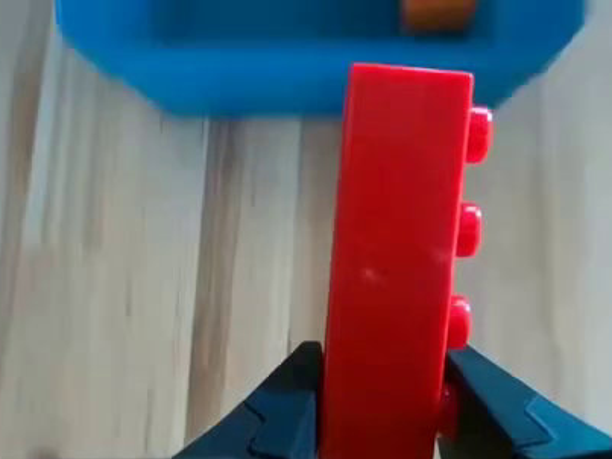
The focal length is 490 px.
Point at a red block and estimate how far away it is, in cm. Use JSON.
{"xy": [416, 129], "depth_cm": 7.7}
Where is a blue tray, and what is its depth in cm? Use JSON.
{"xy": [223, 58], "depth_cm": 17.3}
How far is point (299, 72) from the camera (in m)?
0.183
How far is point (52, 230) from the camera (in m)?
0.235
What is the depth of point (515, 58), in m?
0.170
